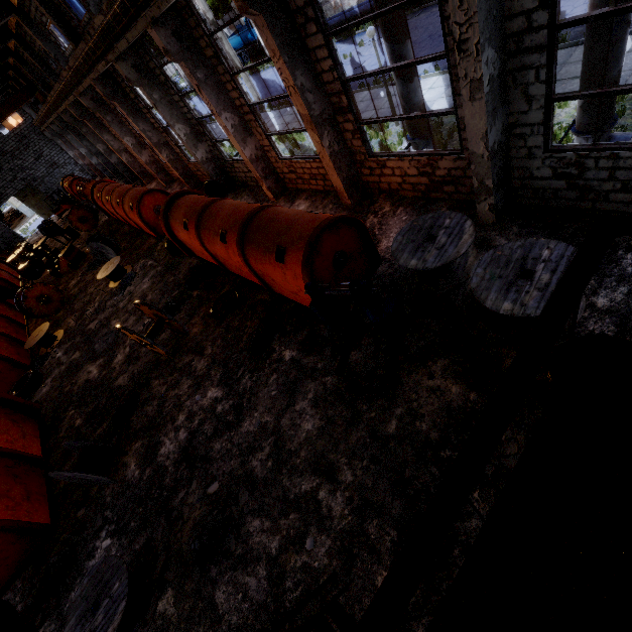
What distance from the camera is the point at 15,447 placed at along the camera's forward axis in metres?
10.4

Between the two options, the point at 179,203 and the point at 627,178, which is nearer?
the point at 627,178

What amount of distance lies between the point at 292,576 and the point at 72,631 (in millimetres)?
4419

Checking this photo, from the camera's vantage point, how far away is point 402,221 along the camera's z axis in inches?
360

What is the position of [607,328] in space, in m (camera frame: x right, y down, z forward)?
(4.91, 0.21, 5.44)

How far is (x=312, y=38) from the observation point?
758 centimetres

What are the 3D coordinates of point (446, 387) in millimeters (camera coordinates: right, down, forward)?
(2439, 1344, 6039)

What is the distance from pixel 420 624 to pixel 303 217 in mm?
7656

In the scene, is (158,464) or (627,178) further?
(158,464)

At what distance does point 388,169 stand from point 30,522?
44.5ft

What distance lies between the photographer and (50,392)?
13467 millimetres

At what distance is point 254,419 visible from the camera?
25.3ft

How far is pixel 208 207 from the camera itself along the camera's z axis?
11034 millimetres

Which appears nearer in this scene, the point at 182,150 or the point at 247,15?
the point at 247,15

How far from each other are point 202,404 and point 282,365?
2584mm

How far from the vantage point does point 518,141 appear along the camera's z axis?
6.54m

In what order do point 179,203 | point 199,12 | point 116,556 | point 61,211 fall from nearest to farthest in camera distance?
point 116,556, point 199,12, point 179,203, point 61,211

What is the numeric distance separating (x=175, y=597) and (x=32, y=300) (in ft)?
60.1

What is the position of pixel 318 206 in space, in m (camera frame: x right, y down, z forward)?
(0.08, -4.02, 11.85)

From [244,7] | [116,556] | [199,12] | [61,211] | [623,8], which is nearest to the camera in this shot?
[623,8]

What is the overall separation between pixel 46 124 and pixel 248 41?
23229mm

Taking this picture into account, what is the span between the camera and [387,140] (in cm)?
1325

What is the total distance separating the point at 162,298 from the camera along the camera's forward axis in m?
13.5
